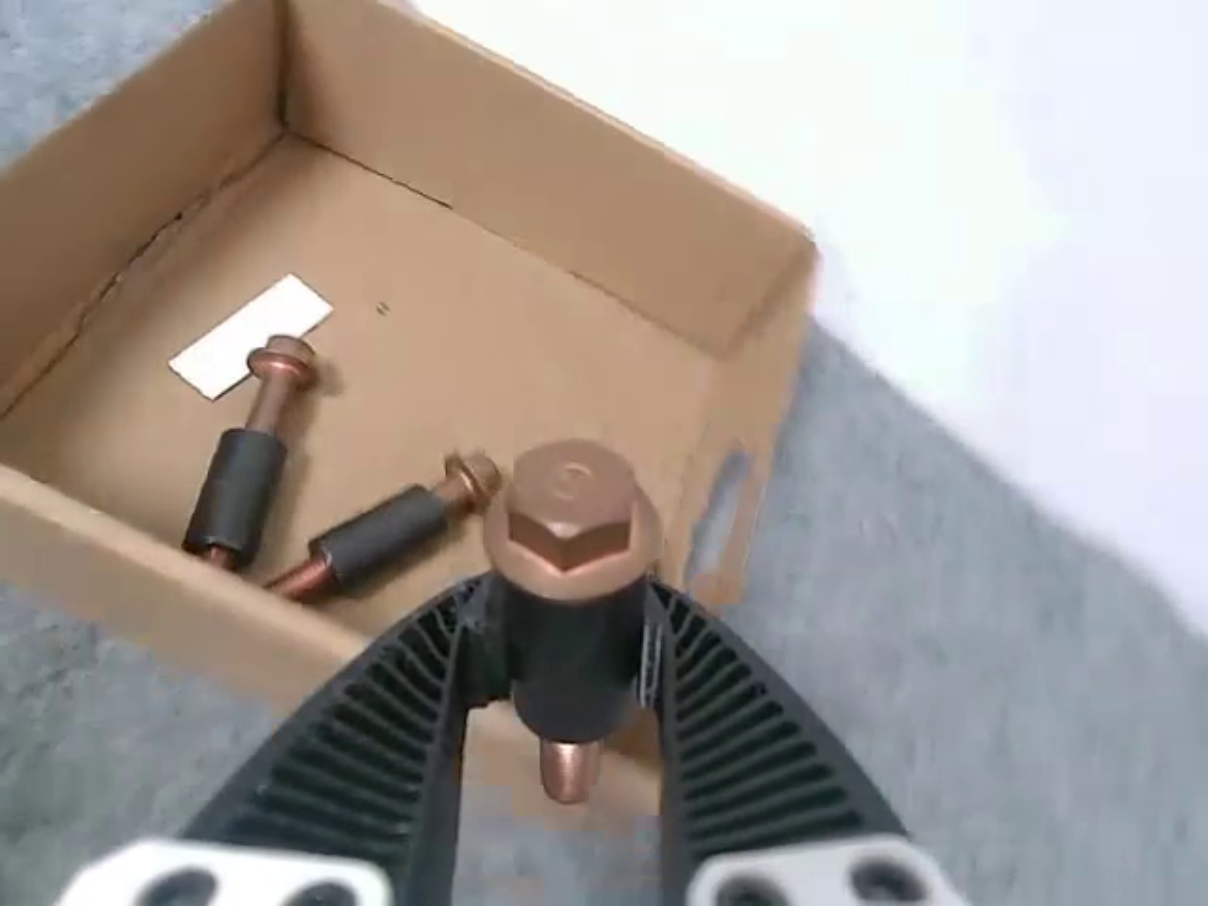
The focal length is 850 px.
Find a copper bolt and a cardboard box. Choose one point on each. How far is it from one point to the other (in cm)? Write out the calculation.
Copper bolt: pixel (284, 363), depth ≈ 24.7 cm
Cardboard box: pixel (538, 278), depth ≈ 32.0 cm
Gap in the image plane ≈ 7.8 cm
Depth gap = 32.0 − 24.7 = 7.3 cm
Total distance = √(gap in the image plane² + depth gap²) = √(7.8² + 7.3²) = 10.7 cm
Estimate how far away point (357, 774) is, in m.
0.088
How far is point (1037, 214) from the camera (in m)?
0.299
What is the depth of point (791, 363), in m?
0.256
